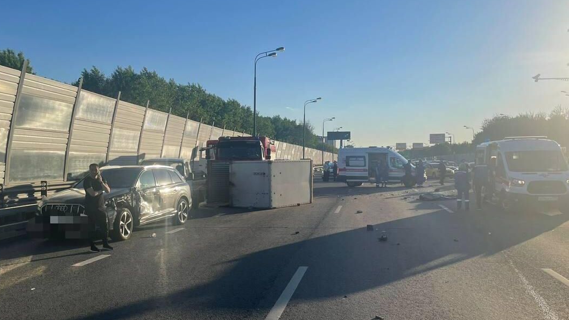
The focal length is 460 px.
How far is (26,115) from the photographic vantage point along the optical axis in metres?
14.2

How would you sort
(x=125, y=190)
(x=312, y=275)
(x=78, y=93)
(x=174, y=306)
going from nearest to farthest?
(x=174, y=306) → (x=312, y=275) → (x=125, y=190) → (x=78, y=93)

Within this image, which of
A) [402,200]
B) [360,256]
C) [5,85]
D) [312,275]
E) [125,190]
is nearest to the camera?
[312,275]

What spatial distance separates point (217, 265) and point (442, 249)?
4467 millimetres

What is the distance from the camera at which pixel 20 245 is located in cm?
1031

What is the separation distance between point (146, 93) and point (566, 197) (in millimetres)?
58175

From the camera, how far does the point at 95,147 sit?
18361 mm

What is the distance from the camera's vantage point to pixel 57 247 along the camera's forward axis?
9.91m

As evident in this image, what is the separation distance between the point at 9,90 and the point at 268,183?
28.6ft

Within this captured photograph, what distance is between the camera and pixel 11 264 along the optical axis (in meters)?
8.30

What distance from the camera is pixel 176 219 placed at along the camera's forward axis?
13.3 m

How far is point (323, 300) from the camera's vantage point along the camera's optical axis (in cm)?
580

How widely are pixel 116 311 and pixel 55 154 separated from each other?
1205cm

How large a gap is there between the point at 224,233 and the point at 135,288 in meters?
5.21

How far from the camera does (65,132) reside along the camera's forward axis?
16.3 meters

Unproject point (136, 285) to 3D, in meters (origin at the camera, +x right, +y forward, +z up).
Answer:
(-2.14, 6.67, -1.81)

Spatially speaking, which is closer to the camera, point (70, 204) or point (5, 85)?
point (70, 204)

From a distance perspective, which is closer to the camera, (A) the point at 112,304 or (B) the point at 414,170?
(A) the point at 112,304

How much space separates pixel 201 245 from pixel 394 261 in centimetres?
416

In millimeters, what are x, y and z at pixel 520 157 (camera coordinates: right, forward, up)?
(8052, 15870, 87)

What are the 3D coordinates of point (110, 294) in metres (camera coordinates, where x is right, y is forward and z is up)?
(-2.34, 6.20, -1.81)

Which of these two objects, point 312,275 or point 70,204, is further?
point 70,204

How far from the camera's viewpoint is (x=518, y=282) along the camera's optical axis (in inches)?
263
